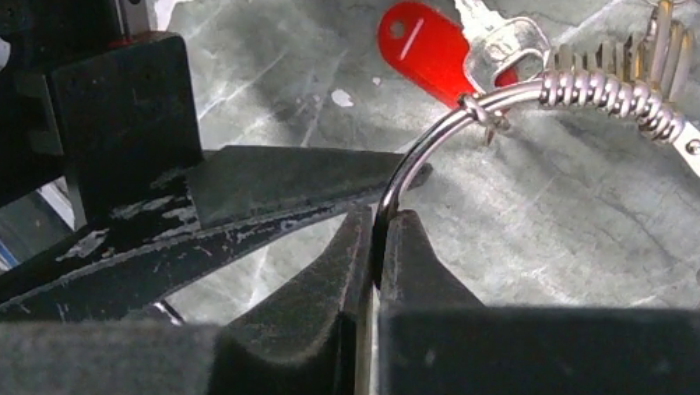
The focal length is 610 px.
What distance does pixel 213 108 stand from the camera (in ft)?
0.783

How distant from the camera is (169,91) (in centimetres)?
18.1

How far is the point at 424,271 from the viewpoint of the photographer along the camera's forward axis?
99 mm

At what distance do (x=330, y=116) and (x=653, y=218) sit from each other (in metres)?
0.108

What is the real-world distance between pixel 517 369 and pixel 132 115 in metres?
0.158

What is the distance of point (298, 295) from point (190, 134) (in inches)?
4.45

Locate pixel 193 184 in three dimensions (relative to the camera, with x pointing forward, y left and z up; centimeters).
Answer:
(17.3, 4.3, 0.4)

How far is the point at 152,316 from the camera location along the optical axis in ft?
0.944

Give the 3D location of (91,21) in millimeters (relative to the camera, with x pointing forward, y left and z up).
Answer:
(169, 70, 48)

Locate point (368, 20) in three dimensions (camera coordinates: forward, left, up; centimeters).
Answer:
(19.2, -0.6, 5.7)

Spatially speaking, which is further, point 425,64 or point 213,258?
point 425,64

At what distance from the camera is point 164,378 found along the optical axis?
34mm

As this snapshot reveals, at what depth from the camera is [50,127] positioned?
155mm

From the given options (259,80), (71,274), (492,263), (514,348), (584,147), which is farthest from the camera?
(259,80)

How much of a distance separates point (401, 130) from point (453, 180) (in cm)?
2.4

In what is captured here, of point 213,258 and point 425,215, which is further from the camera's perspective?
point 425,215

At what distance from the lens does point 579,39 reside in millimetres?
158

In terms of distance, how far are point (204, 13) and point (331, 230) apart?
0.095 meters

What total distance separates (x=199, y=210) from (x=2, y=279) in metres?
0.044

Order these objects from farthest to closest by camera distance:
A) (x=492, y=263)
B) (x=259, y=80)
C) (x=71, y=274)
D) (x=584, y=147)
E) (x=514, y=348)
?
(x=259, y=80) > (x=492, y=263) > (x=584, y=147) > (x=71, y=274) > (x=514, y=348)

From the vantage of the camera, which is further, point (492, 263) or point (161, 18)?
point (161, 18)

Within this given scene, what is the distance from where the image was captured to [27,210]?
32.5cm

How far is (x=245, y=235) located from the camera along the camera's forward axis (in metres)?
0.156
